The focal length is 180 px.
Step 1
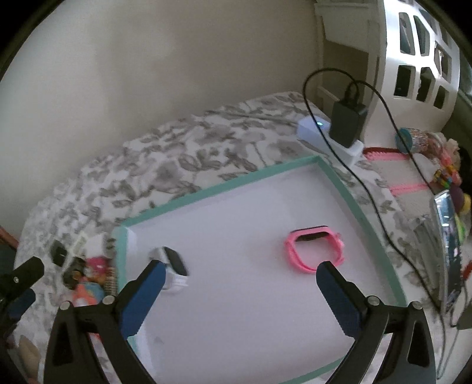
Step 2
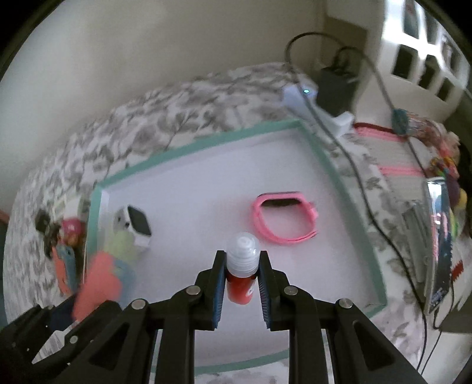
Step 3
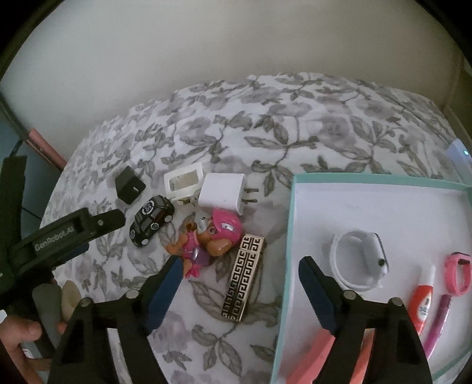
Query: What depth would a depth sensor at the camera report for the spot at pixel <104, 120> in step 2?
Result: About 13.0 inches
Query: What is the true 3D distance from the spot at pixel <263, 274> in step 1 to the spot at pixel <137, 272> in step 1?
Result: About 6.4 inches
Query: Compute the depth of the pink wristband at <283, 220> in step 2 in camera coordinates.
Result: About 7.0 inches
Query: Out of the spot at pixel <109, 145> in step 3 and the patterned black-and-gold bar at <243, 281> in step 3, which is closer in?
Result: The patterned black-and-gold bar at <243, 281> in step 3
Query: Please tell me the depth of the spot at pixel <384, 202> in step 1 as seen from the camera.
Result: About 7.8 inches
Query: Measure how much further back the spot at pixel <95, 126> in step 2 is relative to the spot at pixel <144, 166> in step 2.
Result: About 4.9 inches
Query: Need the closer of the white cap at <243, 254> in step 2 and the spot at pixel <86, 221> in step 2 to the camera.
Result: The white cap at <243, 254> in step 2
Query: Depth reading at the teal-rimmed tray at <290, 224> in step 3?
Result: About 5.6 inches
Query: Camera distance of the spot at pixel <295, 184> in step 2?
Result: About 7.6 inches
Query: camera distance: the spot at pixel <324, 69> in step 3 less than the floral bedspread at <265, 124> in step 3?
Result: Nope
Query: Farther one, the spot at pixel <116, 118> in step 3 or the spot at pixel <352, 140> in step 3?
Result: The spot at pixel <116, 118> in step 3
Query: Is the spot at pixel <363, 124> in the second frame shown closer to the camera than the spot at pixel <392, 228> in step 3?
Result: Nope
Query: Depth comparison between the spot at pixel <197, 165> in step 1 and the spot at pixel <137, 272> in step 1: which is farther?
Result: The spot at pixel <197, 165> in step 1
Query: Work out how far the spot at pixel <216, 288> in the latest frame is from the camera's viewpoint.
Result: About 6.4 inches
